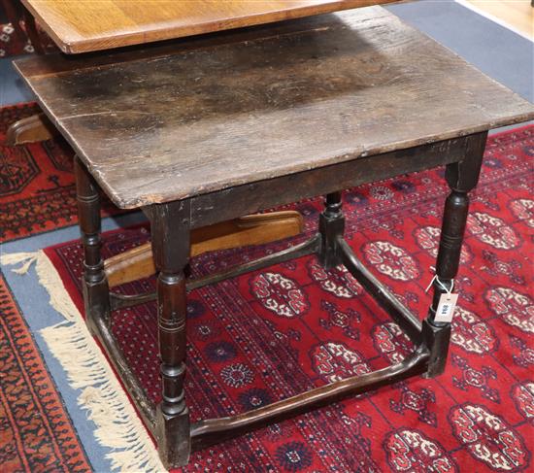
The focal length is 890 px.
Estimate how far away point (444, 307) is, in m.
2.295
